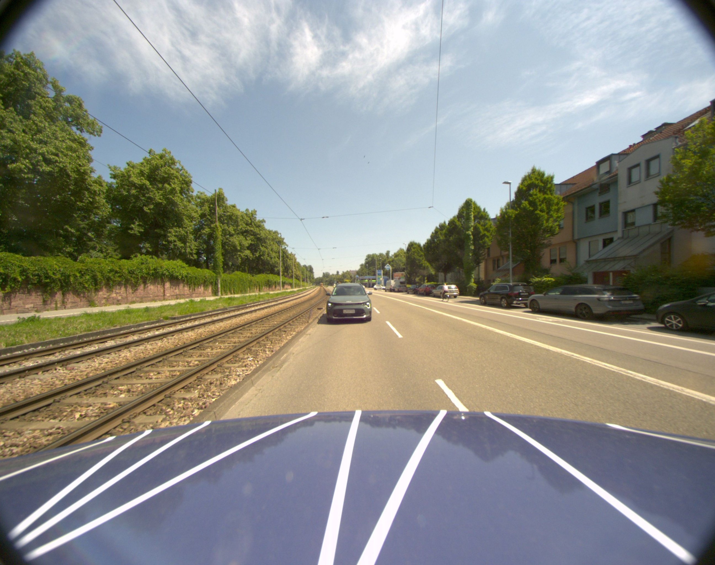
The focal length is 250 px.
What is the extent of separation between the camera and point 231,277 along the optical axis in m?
32.5

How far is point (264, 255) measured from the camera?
4756 cm

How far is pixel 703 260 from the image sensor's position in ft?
35.1

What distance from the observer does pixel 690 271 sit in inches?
415

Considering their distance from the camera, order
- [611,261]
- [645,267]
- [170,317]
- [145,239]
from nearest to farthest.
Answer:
[170,317]
[645,267]
[611,261]
[145,239]

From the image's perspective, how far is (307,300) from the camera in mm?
27543

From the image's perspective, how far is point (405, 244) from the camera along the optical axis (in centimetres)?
5385

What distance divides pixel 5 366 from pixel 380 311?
12.9 metres

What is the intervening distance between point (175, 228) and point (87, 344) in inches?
915

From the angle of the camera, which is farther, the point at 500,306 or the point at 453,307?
the point at 500,306

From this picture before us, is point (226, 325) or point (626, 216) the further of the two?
point (626, 216)

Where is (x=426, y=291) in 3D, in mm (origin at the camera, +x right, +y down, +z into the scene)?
(9092, 780, 33833)

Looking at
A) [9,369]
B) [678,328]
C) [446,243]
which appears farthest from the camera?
[446,243]

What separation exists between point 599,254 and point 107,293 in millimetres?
32356

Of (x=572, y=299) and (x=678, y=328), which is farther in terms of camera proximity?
(x=572, y=299)

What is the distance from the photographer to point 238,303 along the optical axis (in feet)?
61.1

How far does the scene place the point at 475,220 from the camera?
1221 inches

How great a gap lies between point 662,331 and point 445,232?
999 inches

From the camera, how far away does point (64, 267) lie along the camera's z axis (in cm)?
1374

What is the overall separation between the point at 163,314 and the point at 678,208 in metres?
23.0

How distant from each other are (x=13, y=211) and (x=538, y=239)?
35.8 metres

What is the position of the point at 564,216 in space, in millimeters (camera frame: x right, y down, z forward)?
(17951, -5956, 21934)

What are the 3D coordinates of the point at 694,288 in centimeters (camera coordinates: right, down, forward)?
(1382, 12, 1034)
